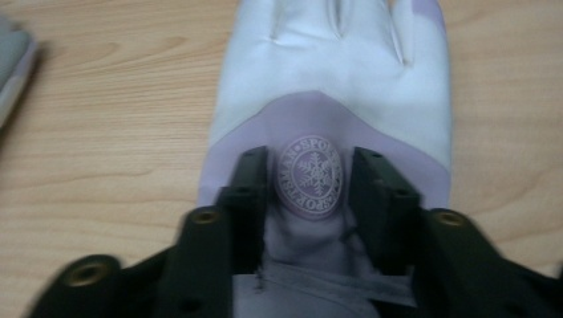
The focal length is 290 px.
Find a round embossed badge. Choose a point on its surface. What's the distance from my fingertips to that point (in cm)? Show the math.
Where the fingertips would meet: at (303, 175), depth ≈ 11.2 cm
Round embossed badge: at (310, 164), depth ≈ 9.6 cm
Forward = object depth - fingertip depth = 9.6 - 11.2 = -1.6 cm
Right of the fingertips ≈ 0.1 cm
Down from the fingertips ≈ -0.4 cm
Straight-line distance = √(forward² + right² + down²) = √((-1.6)² + 0.1² + (-0.4)²) = 1.7 cm
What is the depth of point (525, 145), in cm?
13.1
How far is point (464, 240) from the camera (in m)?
0.061
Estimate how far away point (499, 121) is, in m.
0.138
